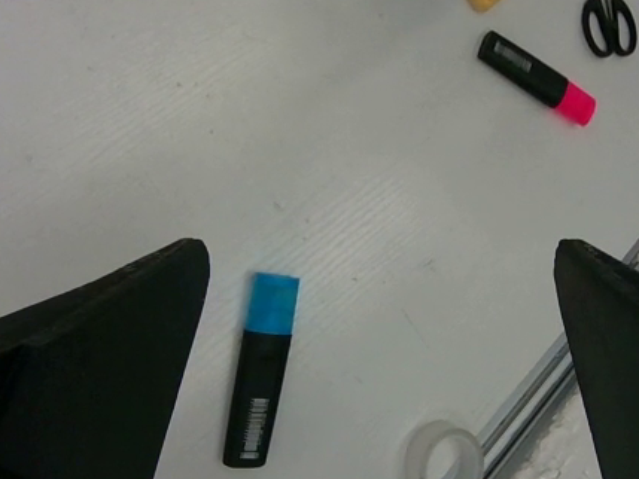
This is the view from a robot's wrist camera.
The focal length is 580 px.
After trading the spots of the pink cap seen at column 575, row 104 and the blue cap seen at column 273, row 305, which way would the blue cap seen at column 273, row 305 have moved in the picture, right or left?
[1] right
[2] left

[1]

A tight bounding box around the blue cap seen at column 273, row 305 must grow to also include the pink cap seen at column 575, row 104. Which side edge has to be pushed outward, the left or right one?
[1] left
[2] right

[2]

